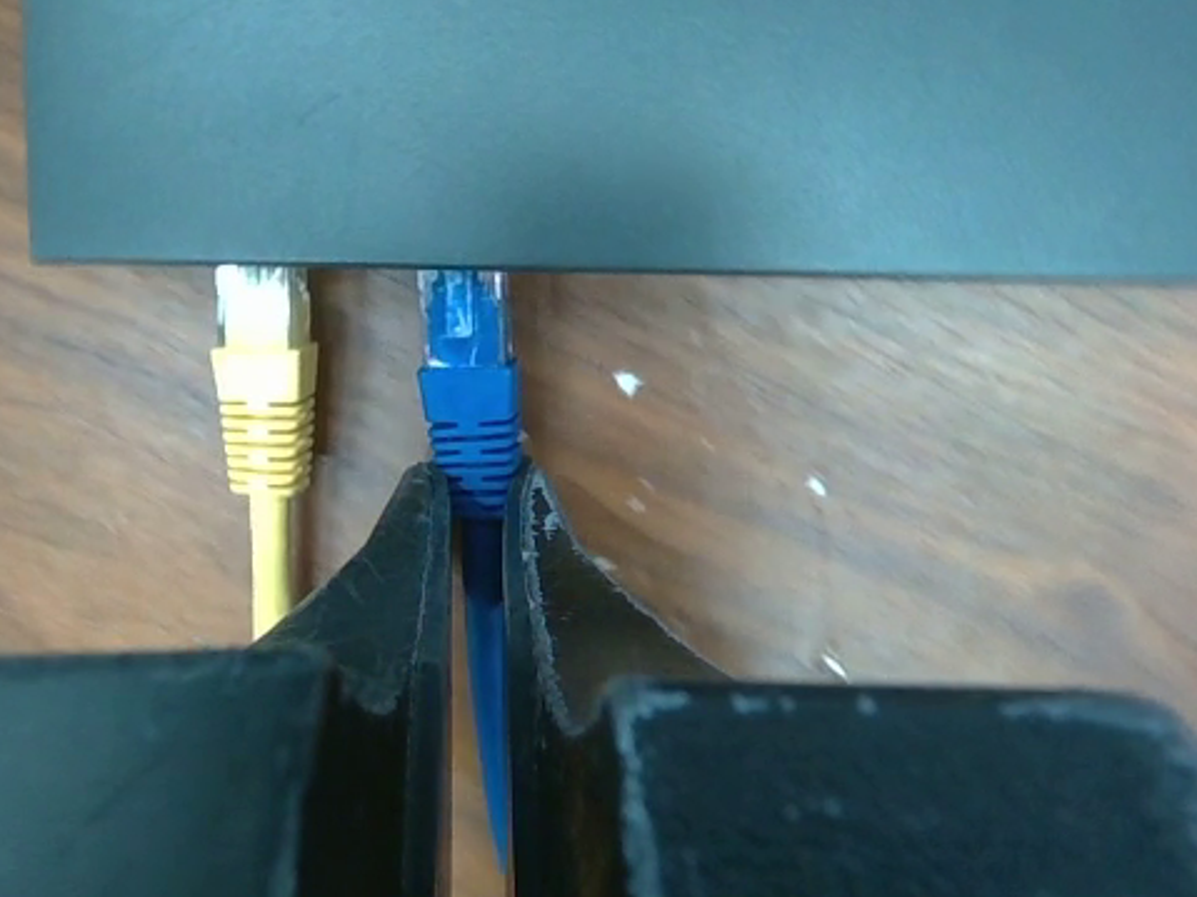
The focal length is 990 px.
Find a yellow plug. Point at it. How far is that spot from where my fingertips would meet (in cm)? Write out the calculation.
Where the fingertips would meet: pixel (477, 488), depth: about 14.9 cm
Yellow plug: pixel (263, 366), depth: about 13.9 cm
Forward = object depth - fingertip depth = 13.9 - 14.9 = -1.0 cm
Right of the fingertips: about -3.0 cm
Down from the fingertips: about -1.8 cm
Straight-line distance = sqrt(forward^2 + right^2 + down^2) = sqrt((-1.0)^2 + (-3.0)^2 + (-1.8)^2) = 3.6 cm
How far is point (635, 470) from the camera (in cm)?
15.0
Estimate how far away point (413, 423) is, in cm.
15.4
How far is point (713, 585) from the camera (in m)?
0.150
